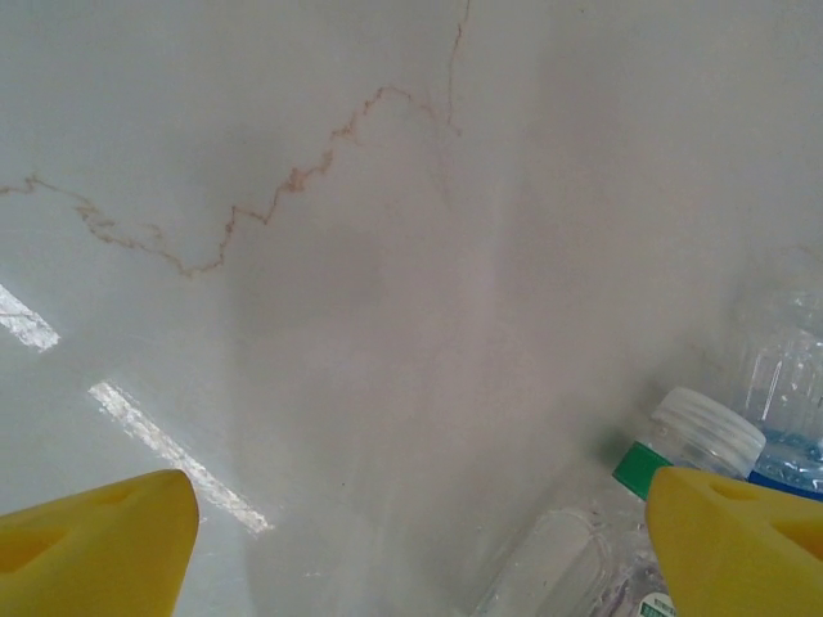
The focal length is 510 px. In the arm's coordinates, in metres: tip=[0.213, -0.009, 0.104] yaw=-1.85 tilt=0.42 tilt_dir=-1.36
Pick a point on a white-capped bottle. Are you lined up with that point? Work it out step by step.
White-capped bottle: pixel (688, 438)
Where the gripper would land: (323, 350)
Offset right in the picture ≈ 0.138 m
Offset up in the picture ≈ -0.046 m
Picture right, in the arm's axes = (cos(yaw), sin(yaw)) = (cos(-1.85), sin(-1.85)) = (-0.276, -0.961)
Picture up, in the arm's axes = (-sin(yaw), cos(yaw)) = (0.961, -0.276)
Move = offset right · picture right + offset up · picture up = 0.138 · (-0.276, -0.961) + (-0.046) · (0.961, -0.276) = (-0.082, -0.120) m
New position = tip + move = (0.213, -0.009) + (-0.082, -0.120) = (0.131, -0.129) m
Length of the move = √((-0.082)² + (-0.120)²) = 0.145 m
Lined up (within 0.02 m)? 0.145 ≥ 0.02, so no
